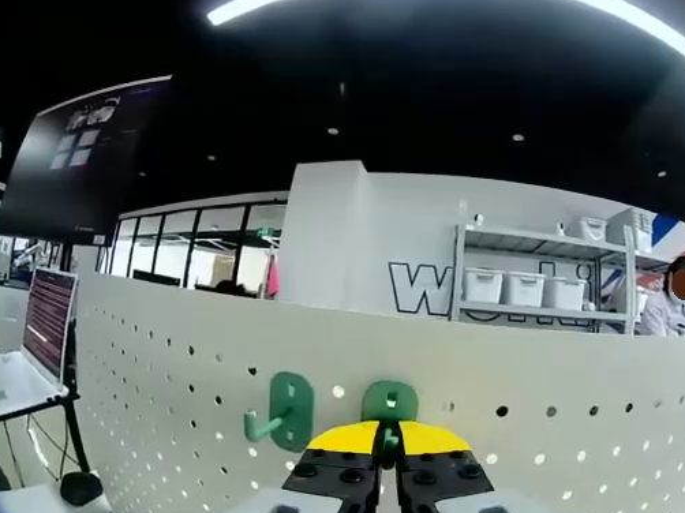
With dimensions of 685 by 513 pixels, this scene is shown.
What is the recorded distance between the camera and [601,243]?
1.63 m

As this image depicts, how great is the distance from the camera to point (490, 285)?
5.917ft

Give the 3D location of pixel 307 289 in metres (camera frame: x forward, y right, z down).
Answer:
(2.658, -0.324, 0.305)

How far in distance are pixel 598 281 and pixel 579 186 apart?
1035 mm

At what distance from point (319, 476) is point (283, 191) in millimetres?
3936

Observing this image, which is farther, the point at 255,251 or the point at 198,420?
the point at 255,251

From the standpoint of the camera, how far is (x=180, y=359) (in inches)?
6.33

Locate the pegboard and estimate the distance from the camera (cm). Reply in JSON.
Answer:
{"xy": [586, 429], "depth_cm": 8.2}

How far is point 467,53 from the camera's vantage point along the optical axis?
4.845 ft

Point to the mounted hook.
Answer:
(283,415)

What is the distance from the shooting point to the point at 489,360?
10.7cm

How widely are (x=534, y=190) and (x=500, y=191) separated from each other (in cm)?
37.8

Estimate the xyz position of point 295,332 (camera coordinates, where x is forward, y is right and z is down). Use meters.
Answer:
(0.137, -0.024, 0.037)

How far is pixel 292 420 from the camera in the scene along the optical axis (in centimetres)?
12.9

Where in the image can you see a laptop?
(33, 347)

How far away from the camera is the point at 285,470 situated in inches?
4.91

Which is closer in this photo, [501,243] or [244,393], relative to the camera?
[244,393]

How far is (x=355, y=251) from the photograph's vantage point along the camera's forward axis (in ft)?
8.94

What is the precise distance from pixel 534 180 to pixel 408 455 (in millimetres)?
3158
